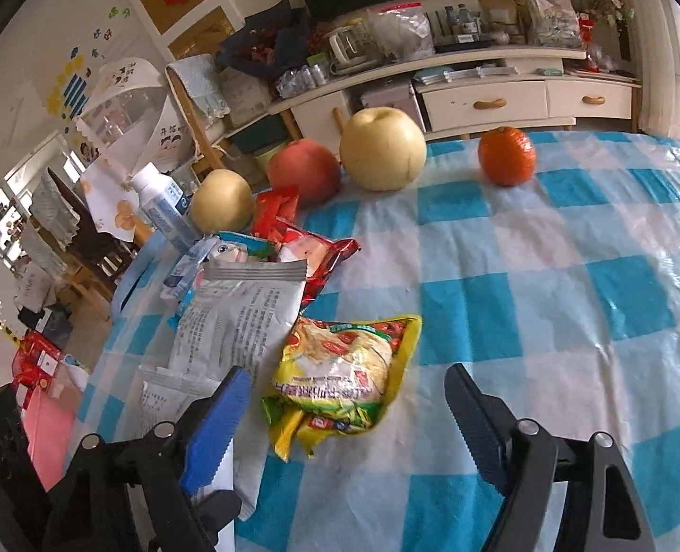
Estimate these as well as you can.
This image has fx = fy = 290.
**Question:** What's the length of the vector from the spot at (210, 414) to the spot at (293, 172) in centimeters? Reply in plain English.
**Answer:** Looks like 23.7 cm.

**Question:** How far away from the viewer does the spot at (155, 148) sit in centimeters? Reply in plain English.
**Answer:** Around 99.2 cm.

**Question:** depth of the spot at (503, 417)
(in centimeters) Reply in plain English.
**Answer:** It's roughly 6.9 cm from the lens.

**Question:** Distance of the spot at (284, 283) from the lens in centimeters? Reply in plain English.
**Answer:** That's 14.8 cm.

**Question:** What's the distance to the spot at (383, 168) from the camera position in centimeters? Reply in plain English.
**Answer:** Around 23.8 cm.

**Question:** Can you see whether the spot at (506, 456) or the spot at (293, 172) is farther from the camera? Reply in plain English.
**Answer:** My answer is the spot at (293, 172).

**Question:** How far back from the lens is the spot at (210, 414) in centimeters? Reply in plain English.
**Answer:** I'd say 7.9 cm.

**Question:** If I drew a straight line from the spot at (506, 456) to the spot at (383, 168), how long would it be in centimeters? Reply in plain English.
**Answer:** I'd say 22.9 cm.

